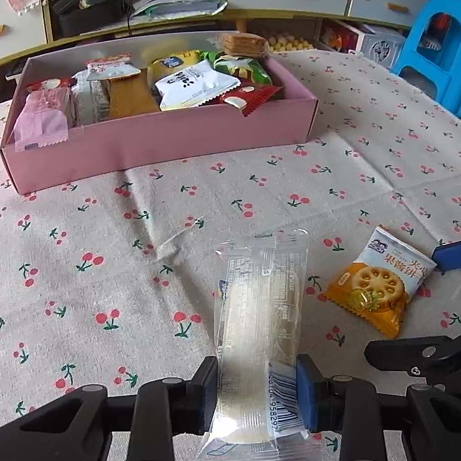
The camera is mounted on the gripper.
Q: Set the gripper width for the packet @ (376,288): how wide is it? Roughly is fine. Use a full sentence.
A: The estimated width of the packet @ (376,288) is 42 mm.
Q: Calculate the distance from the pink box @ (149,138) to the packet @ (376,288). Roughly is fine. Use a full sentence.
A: A string stretched from the pink box @ (149,138) to the packet @ (376,288) would measure 187 mm.
